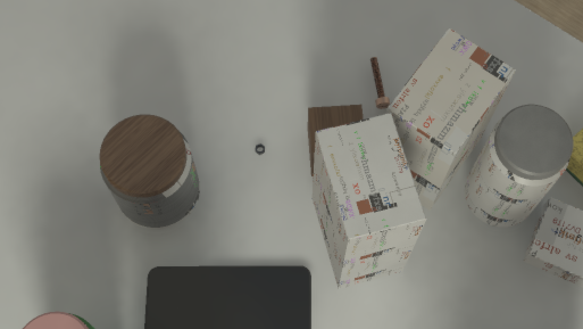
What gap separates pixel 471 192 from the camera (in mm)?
884

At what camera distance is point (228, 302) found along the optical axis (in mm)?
872

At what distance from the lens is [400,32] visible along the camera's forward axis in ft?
3.23

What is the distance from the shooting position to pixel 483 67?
0.79 metres

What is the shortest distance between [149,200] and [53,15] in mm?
290

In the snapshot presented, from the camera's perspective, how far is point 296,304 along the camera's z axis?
87.1cm

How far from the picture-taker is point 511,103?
0.95 metres

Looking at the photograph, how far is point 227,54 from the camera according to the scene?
976 mm

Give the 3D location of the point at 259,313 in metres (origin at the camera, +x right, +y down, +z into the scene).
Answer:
(-0.030, 0.143, 0.868)

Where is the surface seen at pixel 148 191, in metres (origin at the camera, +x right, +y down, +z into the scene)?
(-0.127, 0.024, 0.808)

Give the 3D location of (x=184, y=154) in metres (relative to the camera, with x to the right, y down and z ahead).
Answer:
(-0.097, -0.009, 0.821)

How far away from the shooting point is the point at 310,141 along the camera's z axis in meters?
0.88

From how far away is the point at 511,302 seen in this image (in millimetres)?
879
